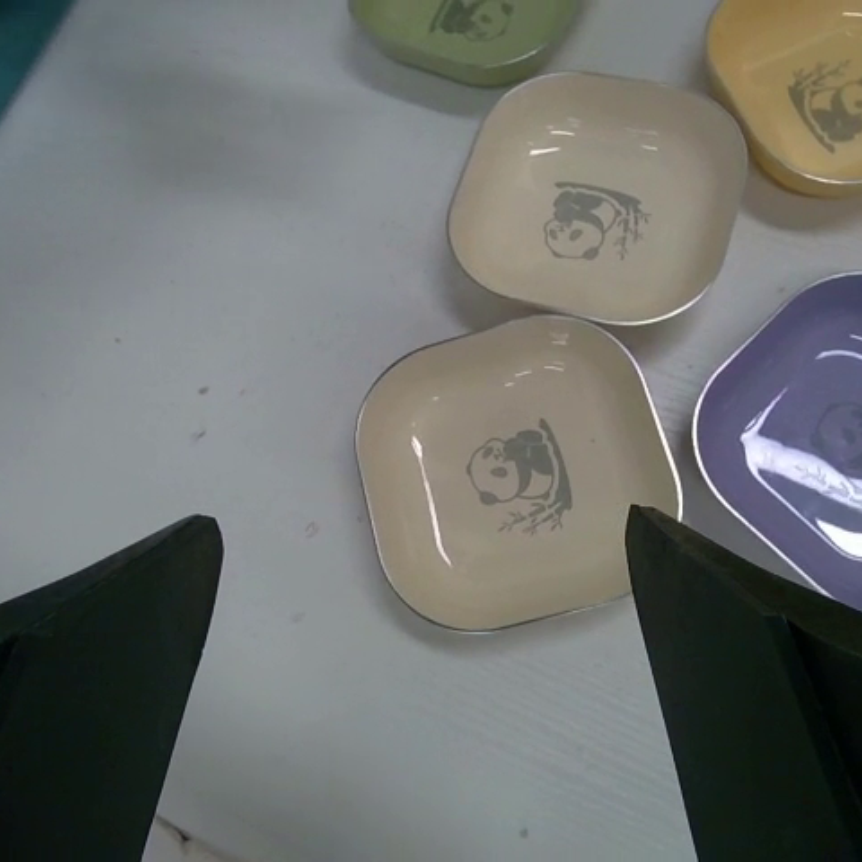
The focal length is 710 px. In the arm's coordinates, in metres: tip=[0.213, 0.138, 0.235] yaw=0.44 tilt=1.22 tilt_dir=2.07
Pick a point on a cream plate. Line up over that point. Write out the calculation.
Cream plate: pixel (509, 440)
Going straight down, the gripper lands at: (508, 618)
Error right in the image: about 0.004 m
Error up in the image: about 0.089 m
Image right, in the arm's axes = (cos(yaw), sin(yaw)) = (cos(0.44), sin(0.44)) = (0.905, 0.426)
Image up, in the arm's axes = (-sin(yaw), cos(yaw)) = (-0.426, 0.905)
Move = error right * image right + error up * image up = 0.004 * (0.905, 0.426) + 0.089 * (-0.426, 0.905) = (-0.034, 0.082) m
Target = tip + move = (0.213, 0.138) + (-0.034, 0.082) = (0.179, 0.220) m
Length of the move = sqrt((-0.034)^2 + 0.082^2) = 0.089 m
Already lined up (within 0.02 m)? 0.089 >= 0.02, so no
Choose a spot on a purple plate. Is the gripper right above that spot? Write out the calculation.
Purple plate: pixel (857, 430)
Going straight down, the gripper lands at: (508, 618)
Error right in the image: about 0.174 m
Error up in the image: about 0.084 m
Image right, in the arm's axes = (cos(yaw), sin(yaw)) = (cos(0.44), sin(0.44)) = (0.905, 0.426)
Image up, in the arm's axes = (-sin(yaw), cos(yaw)) = (-0.426, 0.905)
Move = error right * image right + error up * image up = 0.174 * (0.905, 0.426) + 0.084 * (-0.426, 0.905) = (0.122, 0.150) m
Target = tip + move = (0.213, 0.138) + (0.122, 0.150) = (0.335, 0.288) m
Length of the move = sqrt(0.122^2 + 0.150^2) = 0.193 m
Lined up (within 0.02 m)? 0.193 >= 0.02, so no
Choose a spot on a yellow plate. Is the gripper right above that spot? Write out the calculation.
Yellow plate: pixel (852, 94)
Going straight down, the gripper lands at: (508, 618)
Error right in the image: about 0.205 m
Error up in the image: about 0.280 m
Image right, in the arm's axes = (cos(yaw), sin(yaw)) = (cos(0.44), sin(0.44)) = (0.905, 0.426)
Image up, in the arm's axes = (-sin(yaw), cos(yaw)) = (-0.426, 0.905)
Move = error right * image right + error up * image up = 0.205 * (0.905, 0.426) + 0.280 * (-0.426, 0.905) = (0.066, 0.341) m
Target = tip + move = (0.213, 0.138) + (0.066, 0.341) = (0.279, 0.479) m
Length of the move = sqrt(0.066^2 + 0.341^2) = 0.347 m
Lined up (within 0.02 m)? 0.347 >= 0.02, so no
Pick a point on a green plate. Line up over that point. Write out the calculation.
Green plate: pixel (485, 43)
Going straight down, the gripper lands at: (508, 618)
Error right in the image: about 0.000 m
Error up in the image: about 0.350 m
Image right, in the arm's axes = (cos(yaw), sin(yaw)) = (cos(0.44), sin(0.44)) = (0.905, 0.426)
Image up, in the arm's axes = (-sin(yaw), cos(yaw)) = (-0.426, 0.905)
Move = error right * image right + error up * image up = 0.000 * (0.905, 0.426) + 0.350 * (-0.426, 0.905) = (-0.149, 0.317) m
Target = tip + move = (0.213, 0.138) + (-0.149, 0.317) = (0.064, 0.455) m
Length of the move = sqrt((-0.149)^2 + 0.317^2) = 0.350 m
Already lined up (within 0.02 m)? 0.350 >= 0.02, so no
